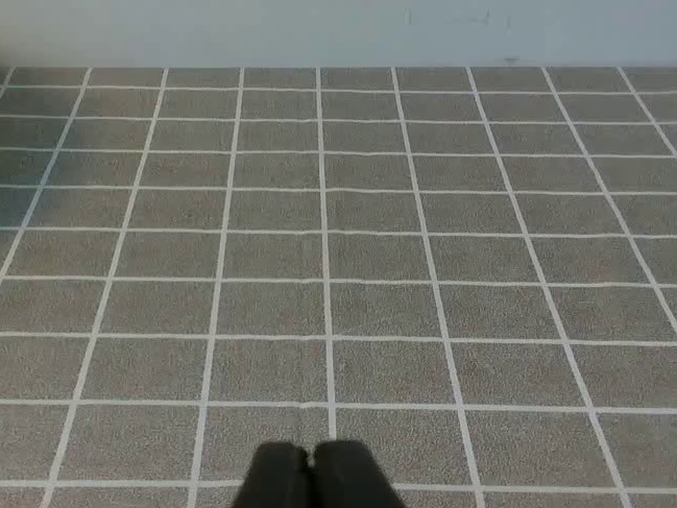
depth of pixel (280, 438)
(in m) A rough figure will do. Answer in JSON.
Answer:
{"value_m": 0.33}
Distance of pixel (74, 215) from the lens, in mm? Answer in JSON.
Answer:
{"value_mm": 445}
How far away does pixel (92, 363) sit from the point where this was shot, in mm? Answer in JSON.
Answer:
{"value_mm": 357}
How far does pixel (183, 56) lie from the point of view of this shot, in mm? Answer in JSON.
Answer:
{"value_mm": 595}
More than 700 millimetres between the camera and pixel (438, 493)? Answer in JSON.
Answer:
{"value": false}
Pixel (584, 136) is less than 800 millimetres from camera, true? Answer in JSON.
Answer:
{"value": true}
